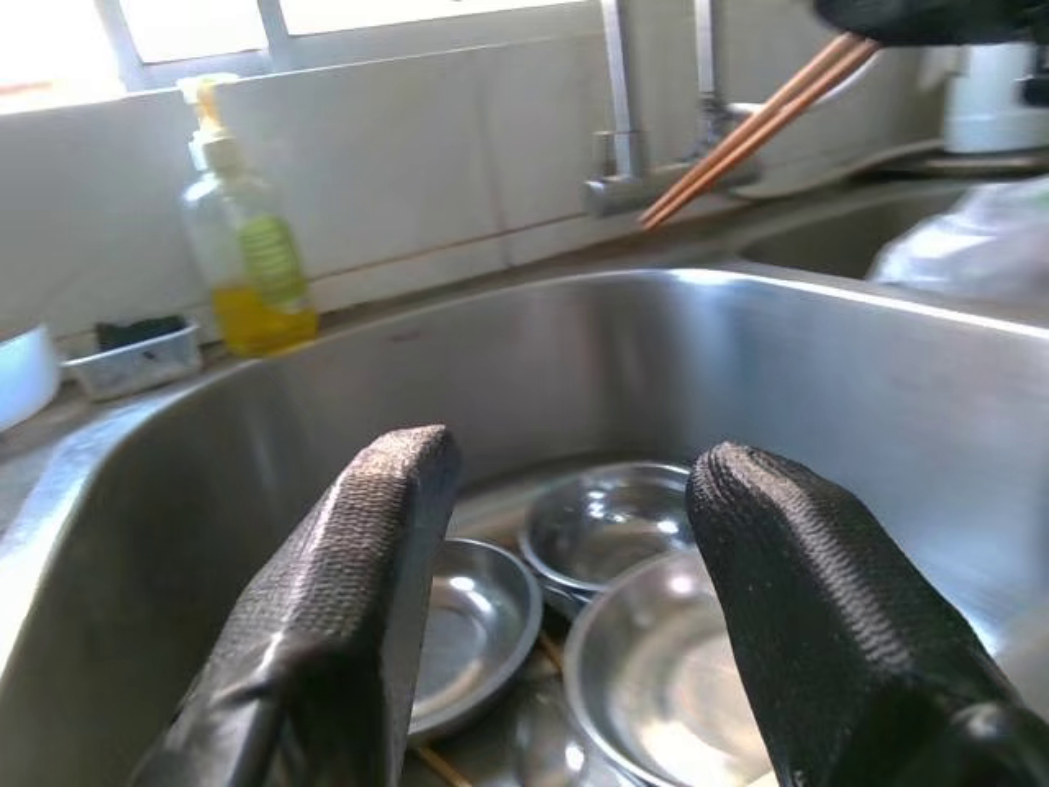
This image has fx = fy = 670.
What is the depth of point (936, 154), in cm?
71.1
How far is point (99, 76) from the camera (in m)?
0.544
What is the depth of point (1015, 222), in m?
0.340
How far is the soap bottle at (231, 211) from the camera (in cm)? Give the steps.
Real size ~ 18.8 cm
Edges: (186, 81), (279, 350)
Size in pixels = sqrt((279 - 186)**2 + (350 - 81)**2) = 285 px
Depth = focal length * real size / size in pixels = 670 * 18.8 / 285 = 44.2 cm
